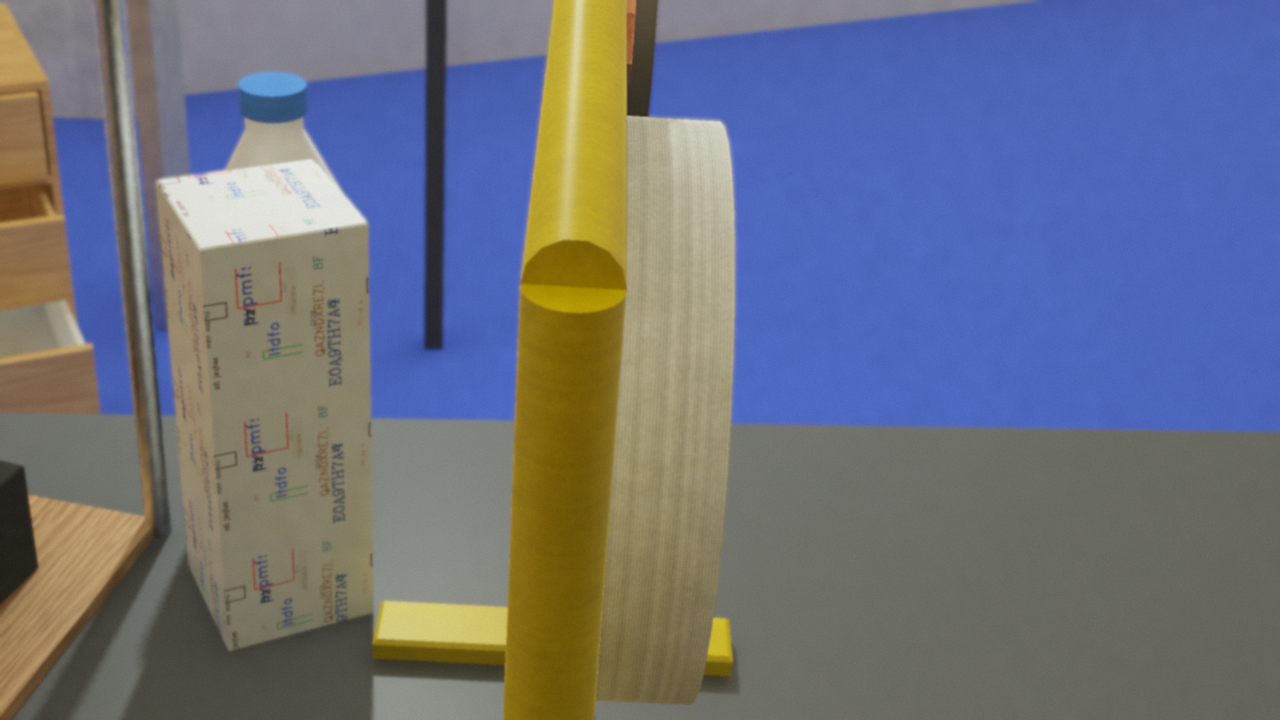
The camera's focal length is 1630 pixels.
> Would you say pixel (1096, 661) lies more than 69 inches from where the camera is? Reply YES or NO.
NO
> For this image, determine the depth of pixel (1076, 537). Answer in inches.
It's roughly 33.3 inches from the lens.
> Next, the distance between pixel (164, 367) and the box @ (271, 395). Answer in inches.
roughly 84.7 inches
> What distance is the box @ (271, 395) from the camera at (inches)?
It's about 26.4 inches away.
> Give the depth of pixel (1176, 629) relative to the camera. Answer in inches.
Estimated at 30.9 inches.
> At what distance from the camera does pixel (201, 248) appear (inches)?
Depth: 24.5 inches.
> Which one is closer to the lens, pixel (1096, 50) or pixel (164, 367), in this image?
Pixel (164, 367) is closest.
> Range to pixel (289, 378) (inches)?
Somewhere near 26.4 inches.
